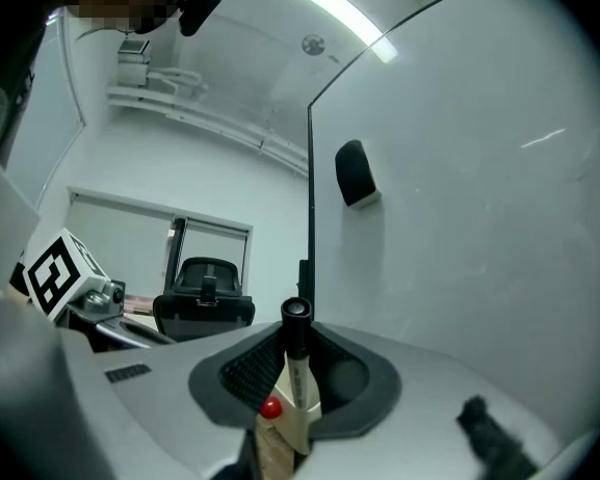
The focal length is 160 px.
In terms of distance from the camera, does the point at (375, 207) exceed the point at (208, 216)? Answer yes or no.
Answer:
No.
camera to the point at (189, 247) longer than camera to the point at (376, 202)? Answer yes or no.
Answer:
Yes.
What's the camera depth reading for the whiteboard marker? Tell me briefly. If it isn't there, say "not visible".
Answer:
The camera depth at the whiteboard marker is 2.8 inches.
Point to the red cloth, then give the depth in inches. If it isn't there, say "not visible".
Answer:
not visible
